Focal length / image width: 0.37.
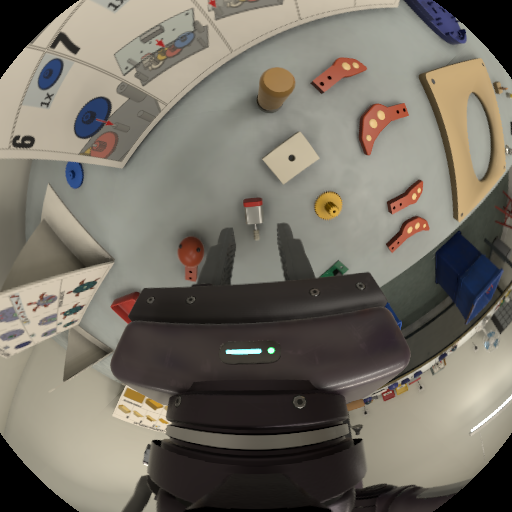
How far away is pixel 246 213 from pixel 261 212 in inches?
0.61

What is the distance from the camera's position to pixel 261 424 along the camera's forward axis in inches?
1.12

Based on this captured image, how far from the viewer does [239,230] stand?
219 millimetres

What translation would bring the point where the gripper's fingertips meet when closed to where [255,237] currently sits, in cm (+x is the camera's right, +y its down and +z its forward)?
(0.0, -0.3, 5.0)

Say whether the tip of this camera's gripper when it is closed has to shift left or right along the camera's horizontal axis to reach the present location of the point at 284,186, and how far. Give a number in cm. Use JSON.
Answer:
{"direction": "right", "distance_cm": 3.0}

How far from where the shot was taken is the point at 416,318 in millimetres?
1862

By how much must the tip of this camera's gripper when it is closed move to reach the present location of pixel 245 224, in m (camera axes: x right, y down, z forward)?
(-0.012, -0.018, 0.051)

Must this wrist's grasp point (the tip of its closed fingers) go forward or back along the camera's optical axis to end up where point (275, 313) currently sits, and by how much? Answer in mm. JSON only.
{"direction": "back", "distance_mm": 98}

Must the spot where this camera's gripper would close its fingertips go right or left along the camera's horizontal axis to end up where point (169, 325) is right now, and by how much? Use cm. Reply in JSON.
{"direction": "left", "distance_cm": 3.3}

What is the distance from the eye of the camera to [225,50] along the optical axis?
0.092 m

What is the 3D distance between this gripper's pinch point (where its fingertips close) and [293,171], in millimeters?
74

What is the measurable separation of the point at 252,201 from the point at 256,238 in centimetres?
4.6

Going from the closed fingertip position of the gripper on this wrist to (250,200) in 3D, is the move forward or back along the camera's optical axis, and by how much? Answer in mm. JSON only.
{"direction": "forward", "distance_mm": 25}

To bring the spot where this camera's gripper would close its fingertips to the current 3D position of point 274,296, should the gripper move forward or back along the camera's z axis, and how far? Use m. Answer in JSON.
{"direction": "back", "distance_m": 0.092}

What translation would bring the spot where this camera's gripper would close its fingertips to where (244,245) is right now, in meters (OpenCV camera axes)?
(-0.014, 0.005, 0.068)

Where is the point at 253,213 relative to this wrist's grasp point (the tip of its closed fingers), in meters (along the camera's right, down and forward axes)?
(-0.002, -0.026, 0.028)

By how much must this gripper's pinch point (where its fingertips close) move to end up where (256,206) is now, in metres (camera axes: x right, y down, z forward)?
(0.001, -0.032, 0.023)

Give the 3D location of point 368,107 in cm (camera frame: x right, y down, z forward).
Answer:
(11.9, -15.7, 12.8)

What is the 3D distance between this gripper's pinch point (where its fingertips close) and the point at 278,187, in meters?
0.065

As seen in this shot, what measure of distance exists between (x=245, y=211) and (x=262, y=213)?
0.059 feet
